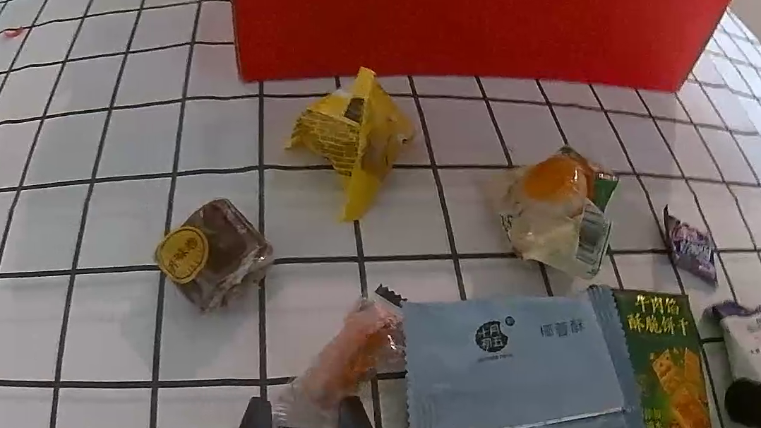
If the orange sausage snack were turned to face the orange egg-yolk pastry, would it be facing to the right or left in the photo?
right
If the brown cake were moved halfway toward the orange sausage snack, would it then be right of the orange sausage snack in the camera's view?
no
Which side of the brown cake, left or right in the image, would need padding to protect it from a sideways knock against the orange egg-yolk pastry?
right
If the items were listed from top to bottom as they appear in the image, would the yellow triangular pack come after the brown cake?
no
